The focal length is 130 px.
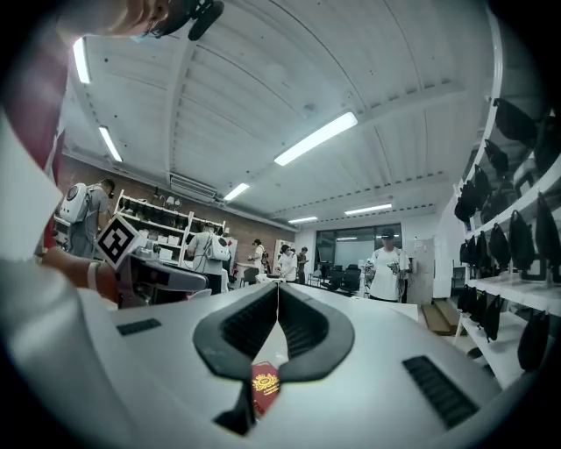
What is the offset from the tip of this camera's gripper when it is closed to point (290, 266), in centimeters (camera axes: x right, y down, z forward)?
(25.6, 99.3, 276.4)

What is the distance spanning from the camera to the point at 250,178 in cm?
309.0

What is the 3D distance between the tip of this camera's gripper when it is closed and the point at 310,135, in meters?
1.63

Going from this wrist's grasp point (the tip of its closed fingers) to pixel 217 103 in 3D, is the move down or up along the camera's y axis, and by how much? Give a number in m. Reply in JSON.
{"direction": "up", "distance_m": 1.588}

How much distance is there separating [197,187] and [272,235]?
336.5 cm

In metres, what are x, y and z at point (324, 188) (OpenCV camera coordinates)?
(1.097, -0.765, 3.065)

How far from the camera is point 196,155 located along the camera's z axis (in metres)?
2.35

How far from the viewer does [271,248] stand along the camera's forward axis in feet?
17.82

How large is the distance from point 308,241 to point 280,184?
3.08m

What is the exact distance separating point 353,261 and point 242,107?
17.535ft

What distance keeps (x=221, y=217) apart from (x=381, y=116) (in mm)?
4728

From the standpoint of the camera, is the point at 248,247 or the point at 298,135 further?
the point at 248,247

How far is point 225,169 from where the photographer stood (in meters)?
2.81

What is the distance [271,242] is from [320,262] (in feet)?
7.21

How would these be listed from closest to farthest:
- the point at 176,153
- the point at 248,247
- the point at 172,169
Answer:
the point at 176,153, the point at 172,169, the point at 248,247

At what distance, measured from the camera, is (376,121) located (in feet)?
3.56

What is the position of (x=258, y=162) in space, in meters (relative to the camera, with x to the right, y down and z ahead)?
(-0.423, -1.132, 2.490)

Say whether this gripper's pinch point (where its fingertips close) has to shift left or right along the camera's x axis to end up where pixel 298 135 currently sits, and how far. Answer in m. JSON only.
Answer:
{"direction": "right", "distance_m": 0.288}

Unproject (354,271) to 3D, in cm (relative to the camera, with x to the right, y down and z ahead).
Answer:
(237.5, 164.0, 370.2)

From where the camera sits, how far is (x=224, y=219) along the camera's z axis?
444.2 cm

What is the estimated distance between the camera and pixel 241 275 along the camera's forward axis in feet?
12.63

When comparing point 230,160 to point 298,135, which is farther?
point 230,160

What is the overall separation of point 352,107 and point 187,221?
4268mm

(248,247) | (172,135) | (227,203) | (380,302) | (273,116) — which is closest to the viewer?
(380,302)

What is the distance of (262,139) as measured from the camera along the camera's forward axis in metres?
1.92

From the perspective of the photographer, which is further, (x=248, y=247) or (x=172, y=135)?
(x=248, y=247)

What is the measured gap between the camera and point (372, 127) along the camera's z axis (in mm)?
1344
